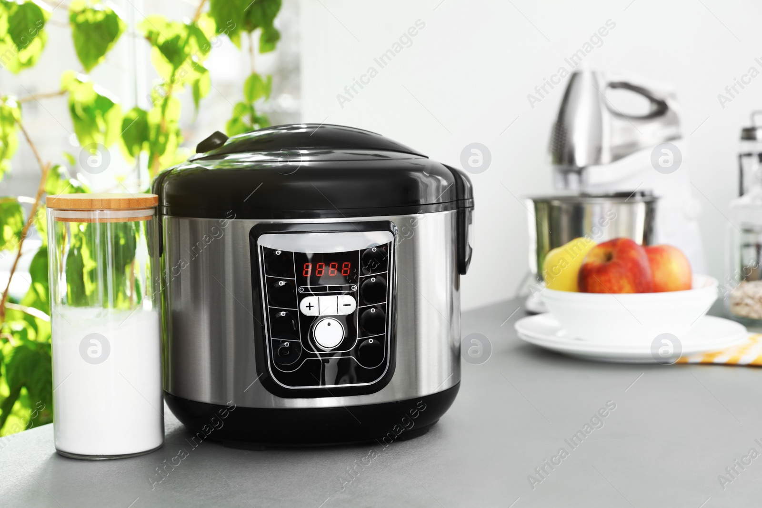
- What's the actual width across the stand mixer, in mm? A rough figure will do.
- Best guess: 214 mm.
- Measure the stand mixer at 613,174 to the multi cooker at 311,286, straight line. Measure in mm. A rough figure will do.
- I'd say 765 mm.
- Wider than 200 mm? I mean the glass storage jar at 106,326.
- No.
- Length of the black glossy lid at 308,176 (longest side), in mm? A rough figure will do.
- I'd guess 262 mm.
